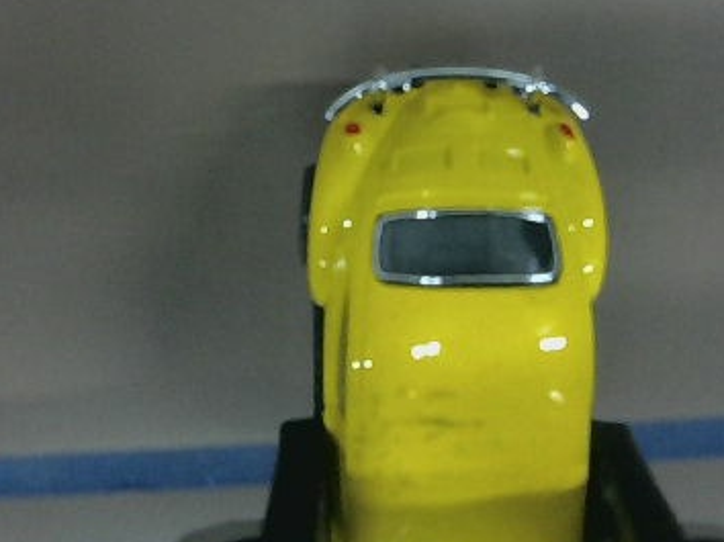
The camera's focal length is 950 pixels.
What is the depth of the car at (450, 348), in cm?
13.5
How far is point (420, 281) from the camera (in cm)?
13.2
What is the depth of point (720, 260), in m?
0.188
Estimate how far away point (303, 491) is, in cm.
12.8
